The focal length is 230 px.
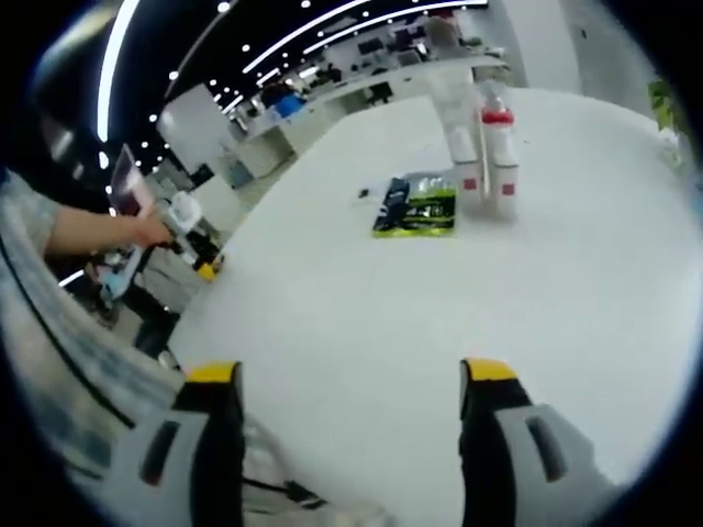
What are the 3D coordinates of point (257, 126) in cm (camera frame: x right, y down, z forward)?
(-139.1, -199.1, 276.9)

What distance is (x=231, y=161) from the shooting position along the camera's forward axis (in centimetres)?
362.5

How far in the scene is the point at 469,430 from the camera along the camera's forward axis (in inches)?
2.39

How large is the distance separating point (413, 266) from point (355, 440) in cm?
19.7

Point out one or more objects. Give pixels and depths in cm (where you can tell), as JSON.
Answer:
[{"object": "clear bottle", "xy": [458, 137]}, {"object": "red-capped bottle", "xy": [500, 150], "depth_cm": 18.0}, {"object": "small dark packet", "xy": [392, 204], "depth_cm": 34.4}, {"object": "green-and-black packet", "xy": [427, 210], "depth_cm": 30.4}, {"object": "tabletop", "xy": [439, 318], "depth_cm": 20.6}]

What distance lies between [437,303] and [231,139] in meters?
4.285

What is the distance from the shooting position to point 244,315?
0.334 m

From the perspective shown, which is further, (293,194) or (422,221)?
(293,194)

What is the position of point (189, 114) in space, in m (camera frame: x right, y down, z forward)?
(-3.051, -2.764, 2.835)

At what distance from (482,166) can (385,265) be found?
168 mm

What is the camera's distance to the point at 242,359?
276mm

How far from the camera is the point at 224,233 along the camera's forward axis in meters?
1.802

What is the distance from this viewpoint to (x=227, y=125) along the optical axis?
3457mm

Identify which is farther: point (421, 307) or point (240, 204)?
point (240, 204)

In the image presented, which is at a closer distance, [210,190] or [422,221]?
[422,221]

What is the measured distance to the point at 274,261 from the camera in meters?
0.391

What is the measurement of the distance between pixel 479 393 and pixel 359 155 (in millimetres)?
568

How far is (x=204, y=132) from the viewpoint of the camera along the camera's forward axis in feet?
10.415
